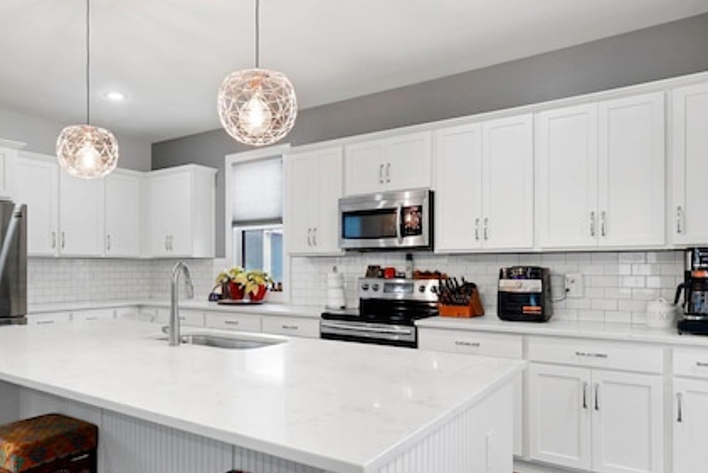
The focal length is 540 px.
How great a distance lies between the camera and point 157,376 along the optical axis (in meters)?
1.74

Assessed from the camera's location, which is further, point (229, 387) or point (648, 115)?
point (648, 115)

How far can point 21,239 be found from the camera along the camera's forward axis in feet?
13.7

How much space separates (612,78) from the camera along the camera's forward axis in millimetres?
3713

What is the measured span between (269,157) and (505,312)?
2738 mm

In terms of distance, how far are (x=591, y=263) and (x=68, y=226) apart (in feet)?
14.8

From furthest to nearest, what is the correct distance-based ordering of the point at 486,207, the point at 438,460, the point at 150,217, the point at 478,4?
the point at 150,217
the point at 486,207
the point at 478,4
the point at 438,460

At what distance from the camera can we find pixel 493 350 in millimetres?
3410

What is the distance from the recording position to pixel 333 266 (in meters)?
4.76

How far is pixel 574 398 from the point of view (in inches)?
125

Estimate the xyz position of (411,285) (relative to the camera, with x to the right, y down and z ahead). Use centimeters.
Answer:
(41, 37, 402)

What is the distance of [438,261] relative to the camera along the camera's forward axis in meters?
4.26

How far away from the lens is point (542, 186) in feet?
11.9

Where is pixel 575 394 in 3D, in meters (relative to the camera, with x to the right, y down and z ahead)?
(1.24, 0.90, 3.17)

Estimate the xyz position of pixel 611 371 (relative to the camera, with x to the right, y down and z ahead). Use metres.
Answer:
(1.40, 0.75, 3.09)

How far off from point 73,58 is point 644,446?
4.29 metres

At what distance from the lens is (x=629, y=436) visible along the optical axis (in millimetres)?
3037

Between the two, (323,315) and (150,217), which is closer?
(323,315)

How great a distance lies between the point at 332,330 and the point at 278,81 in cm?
222

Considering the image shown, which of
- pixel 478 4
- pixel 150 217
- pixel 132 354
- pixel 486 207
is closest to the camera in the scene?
pixel 132 354

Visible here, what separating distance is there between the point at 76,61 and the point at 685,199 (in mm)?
3969

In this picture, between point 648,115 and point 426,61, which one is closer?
point 648,115

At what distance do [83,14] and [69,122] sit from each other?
250 centimetres
